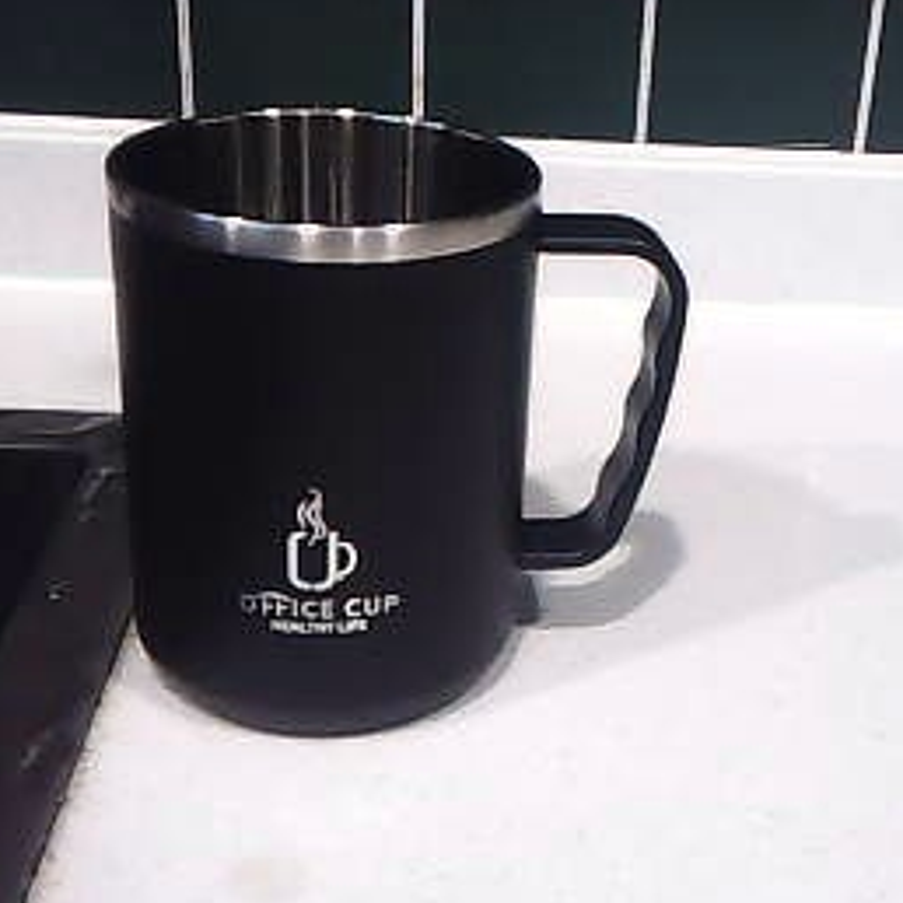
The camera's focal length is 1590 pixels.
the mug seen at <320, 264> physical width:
11.2 centimeters
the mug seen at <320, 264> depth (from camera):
28.3 centimeters
